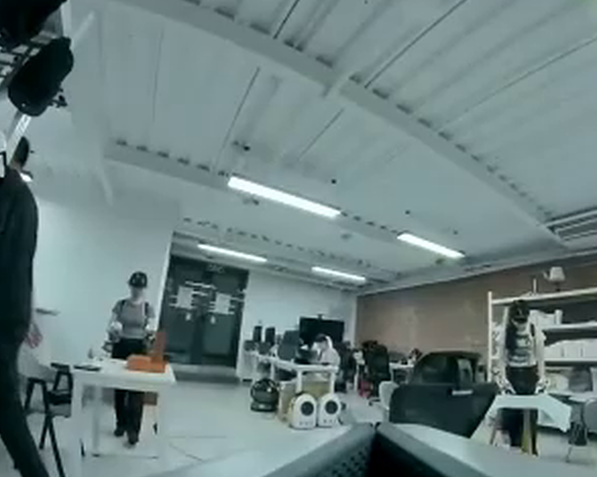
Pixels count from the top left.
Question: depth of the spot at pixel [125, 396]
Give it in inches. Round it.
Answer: 99 in.

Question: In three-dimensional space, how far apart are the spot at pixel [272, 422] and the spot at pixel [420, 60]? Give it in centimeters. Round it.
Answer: 398 cm.

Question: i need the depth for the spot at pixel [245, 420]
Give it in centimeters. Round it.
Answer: 341 cm.

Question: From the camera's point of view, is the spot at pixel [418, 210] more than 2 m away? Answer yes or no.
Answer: Yes.

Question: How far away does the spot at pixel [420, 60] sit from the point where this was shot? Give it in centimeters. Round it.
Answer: 183 cm.

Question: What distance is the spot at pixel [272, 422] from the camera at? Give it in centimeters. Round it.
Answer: 343 cm.

